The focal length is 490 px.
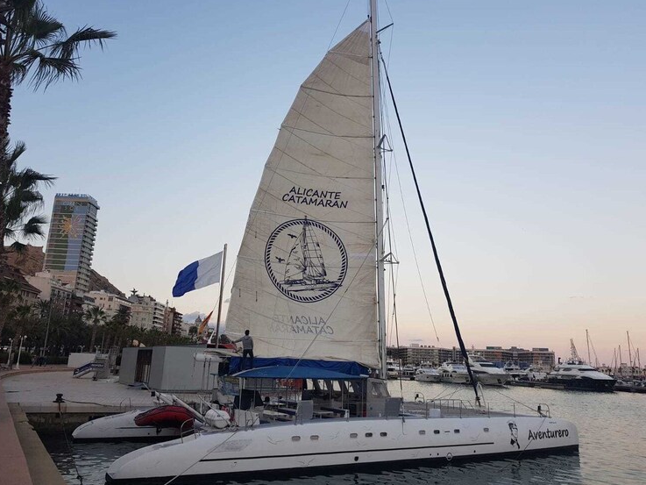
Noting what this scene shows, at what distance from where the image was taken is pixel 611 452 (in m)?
24.1

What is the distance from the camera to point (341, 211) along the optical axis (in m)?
18.7

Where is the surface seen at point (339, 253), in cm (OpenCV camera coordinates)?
(63, 43, 1843)

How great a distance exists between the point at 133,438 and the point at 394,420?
1071 cm

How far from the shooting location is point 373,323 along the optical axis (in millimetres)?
17958

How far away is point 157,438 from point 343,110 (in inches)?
601

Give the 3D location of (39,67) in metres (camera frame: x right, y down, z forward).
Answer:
(-9.79, -6.04, 16.98)

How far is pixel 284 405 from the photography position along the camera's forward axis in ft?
59.2

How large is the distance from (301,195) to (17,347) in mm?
67127

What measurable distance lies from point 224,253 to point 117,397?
14629 mm

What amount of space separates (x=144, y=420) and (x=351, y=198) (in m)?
11.5

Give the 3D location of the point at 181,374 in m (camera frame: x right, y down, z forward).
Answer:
(-9.79, 9.11, 33.68)

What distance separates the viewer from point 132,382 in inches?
1490

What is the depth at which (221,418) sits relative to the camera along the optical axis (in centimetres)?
1444

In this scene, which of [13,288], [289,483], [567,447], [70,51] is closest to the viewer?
[289,483]

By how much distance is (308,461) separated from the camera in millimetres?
14483

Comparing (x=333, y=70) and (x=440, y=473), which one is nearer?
(x=440, y=473)

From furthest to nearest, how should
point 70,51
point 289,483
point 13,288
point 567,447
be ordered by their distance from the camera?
point 13,288 → point 567,447 → point 70,51 → point 289,483

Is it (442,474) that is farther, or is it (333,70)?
(333,70)

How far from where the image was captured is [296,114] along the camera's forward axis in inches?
737

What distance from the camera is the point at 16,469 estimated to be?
9006mm

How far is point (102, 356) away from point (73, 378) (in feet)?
19.7
